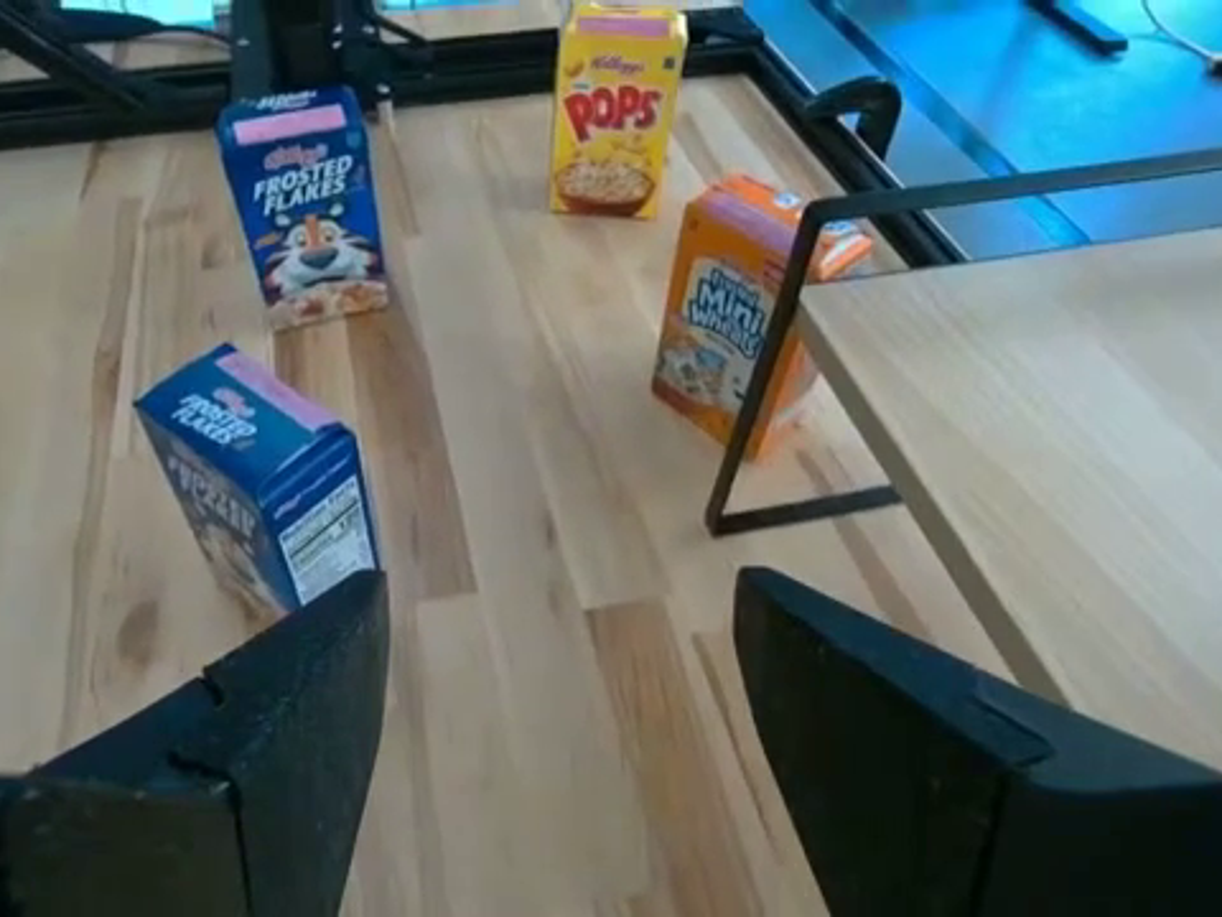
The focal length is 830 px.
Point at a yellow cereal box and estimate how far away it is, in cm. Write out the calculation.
Location: (622, 47)
Edge pixels: (555, 105), (672, 114)
Size in the image = √((672 − 555)² + (114 − 105)²) = 117 px
Real size ≈ 7.3 cm
Depth = focal length × real size ÷ size in the image = 830 × 7.3 ÷ 117 = 51.8 cm
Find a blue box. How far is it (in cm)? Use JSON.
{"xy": [294, 149], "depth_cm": 41.5}
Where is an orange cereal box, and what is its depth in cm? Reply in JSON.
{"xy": [742, 217], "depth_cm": 35.8}
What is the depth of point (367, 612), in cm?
9.2
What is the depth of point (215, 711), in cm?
6.8
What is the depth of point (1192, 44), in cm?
258.8
